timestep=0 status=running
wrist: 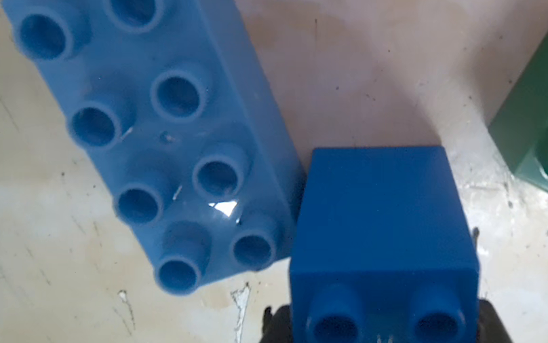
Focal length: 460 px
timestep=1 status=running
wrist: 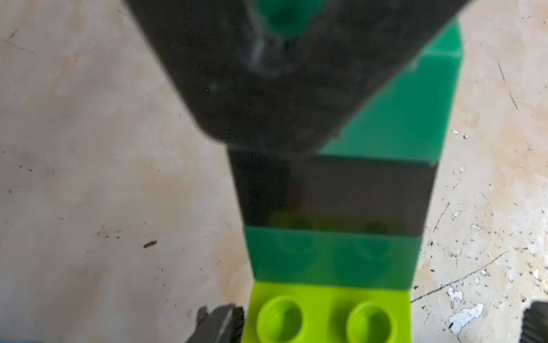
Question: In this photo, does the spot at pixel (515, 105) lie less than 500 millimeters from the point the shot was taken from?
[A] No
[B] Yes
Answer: [B]

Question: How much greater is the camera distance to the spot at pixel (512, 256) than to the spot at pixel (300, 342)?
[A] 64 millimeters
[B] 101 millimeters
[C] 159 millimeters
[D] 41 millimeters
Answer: [C]

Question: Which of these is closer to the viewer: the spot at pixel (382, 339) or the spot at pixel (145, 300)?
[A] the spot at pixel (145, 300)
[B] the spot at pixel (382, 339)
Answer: [B]

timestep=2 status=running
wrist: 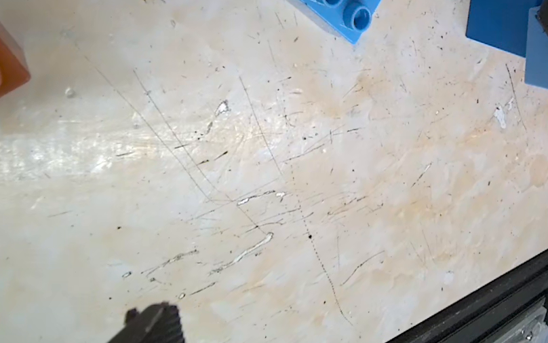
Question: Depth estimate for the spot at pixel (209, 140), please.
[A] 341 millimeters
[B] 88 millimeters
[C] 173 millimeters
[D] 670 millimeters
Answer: [C]

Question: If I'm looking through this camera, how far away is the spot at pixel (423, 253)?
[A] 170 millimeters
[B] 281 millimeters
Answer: [B]

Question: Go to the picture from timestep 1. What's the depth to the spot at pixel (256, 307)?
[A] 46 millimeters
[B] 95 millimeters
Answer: [B]

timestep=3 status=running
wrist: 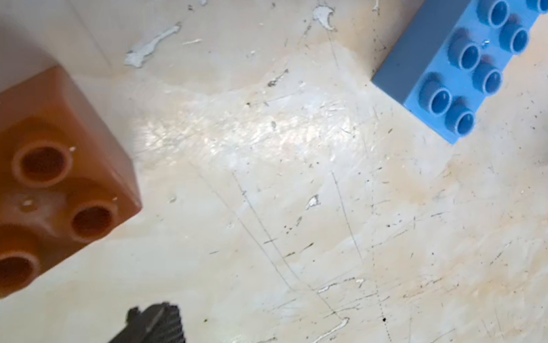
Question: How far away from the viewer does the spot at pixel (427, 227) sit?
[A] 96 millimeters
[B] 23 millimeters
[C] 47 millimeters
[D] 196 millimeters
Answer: [D]

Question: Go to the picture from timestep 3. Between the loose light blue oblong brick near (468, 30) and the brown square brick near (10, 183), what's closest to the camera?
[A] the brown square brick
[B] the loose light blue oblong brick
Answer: [A]

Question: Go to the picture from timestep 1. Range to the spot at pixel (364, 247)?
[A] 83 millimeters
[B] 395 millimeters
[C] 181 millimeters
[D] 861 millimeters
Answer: [A]

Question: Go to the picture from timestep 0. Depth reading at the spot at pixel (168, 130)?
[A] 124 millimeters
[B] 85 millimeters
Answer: [B]

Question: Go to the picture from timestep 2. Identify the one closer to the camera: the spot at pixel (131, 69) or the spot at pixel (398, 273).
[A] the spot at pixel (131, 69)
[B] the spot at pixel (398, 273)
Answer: [A]

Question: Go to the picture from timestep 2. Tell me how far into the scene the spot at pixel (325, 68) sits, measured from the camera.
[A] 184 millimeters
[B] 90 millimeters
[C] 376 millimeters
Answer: [A]

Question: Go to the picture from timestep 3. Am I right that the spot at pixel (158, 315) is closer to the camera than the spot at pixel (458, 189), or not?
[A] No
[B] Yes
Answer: [B]

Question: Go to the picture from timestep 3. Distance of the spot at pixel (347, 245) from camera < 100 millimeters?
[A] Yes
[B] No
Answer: [B]

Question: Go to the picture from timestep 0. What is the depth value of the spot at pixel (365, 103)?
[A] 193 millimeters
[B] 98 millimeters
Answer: [B]

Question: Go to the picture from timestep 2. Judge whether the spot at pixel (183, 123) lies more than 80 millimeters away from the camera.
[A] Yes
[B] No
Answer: [A]

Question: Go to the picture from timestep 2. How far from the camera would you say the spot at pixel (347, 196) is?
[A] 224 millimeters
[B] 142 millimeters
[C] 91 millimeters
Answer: [A]

